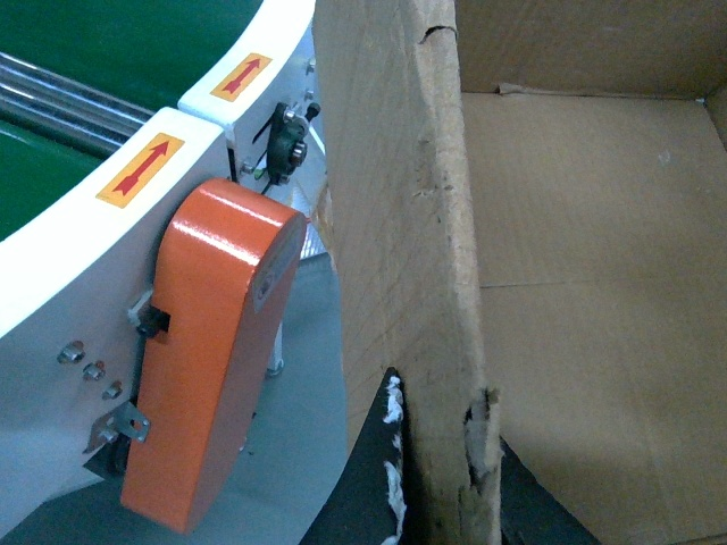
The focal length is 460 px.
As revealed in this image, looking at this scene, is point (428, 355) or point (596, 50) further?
point (596, 50)

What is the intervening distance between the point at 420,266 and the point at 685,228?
0.980 ft

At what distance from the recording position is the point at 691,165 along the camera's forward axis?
0.323m

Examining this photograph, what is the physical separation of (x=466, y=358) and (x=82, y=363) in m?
0.366

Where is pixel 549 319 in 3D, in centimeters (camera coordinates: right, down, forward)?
(10.0, 2.1, 26.2)

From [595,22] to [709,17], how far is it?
65mm

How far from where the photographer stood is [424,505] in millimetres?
74

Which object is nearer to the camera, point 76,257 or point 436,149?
point 436,149

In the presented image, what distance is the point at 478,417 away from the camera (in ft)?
0.198

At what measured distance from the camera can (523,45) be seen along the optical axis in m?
0.281

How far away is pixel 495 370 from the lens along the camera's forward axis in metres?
0.254

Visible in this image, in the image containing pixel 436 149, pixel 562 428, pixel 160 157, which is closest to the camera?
pixel 436 149

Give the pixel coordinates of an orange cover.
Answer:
(215, 341)

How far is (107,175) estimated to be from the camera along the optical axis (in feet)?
1.146

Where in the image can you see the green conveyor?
(67, 45)

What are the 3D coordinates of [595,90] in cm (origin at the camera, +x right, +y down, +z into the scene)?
(15.8, -13.8, 32.6)

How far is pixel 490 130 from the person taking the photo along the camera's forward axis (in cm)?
31.0

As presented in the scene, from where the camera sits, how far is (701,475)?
0.796ft

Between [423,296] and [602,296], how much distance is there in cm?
23.0
